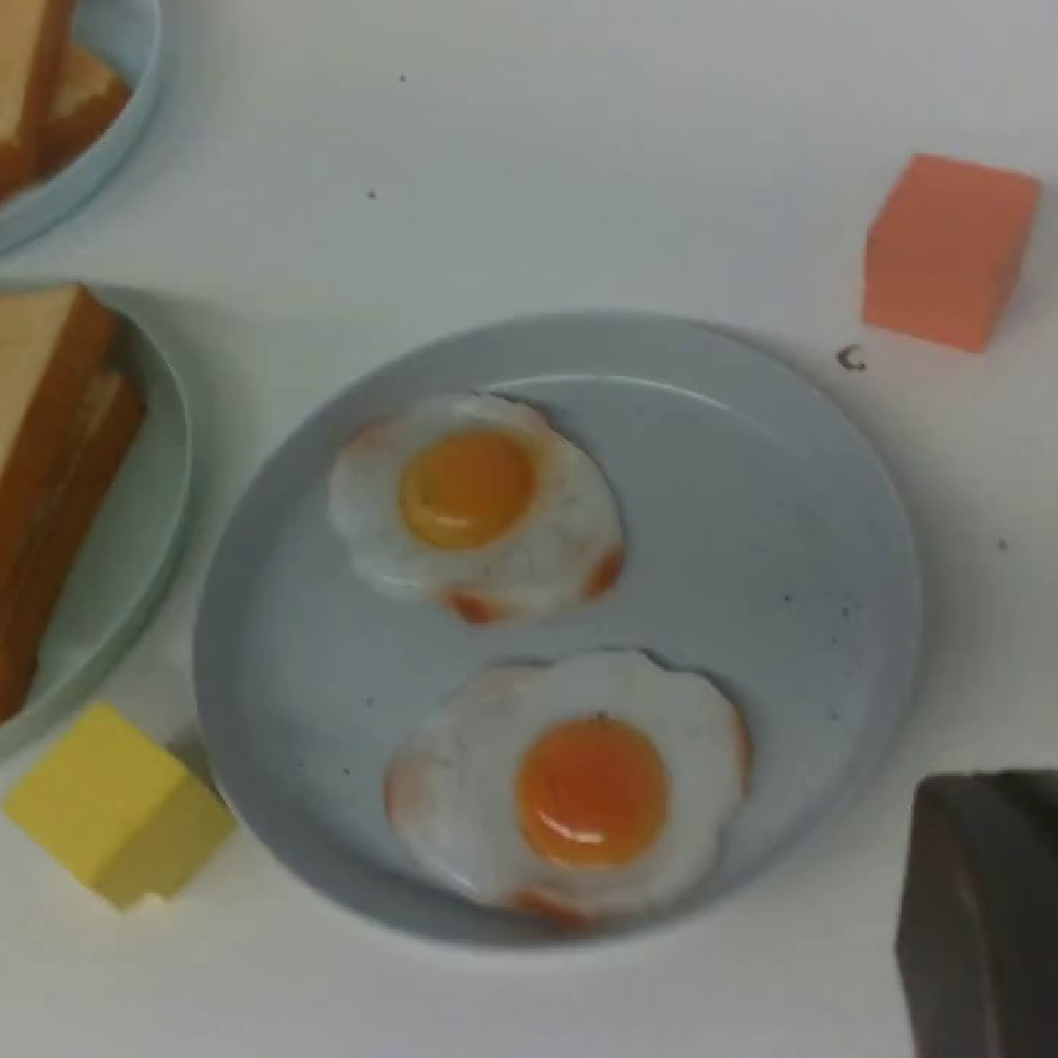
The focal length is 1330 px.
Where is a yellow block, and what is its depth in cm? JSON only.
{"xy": [108, 803], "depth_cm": 31.6}
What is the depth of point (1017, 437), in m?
0.36
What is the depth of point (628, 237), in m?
0.42
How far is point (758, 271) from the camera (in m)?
0.41
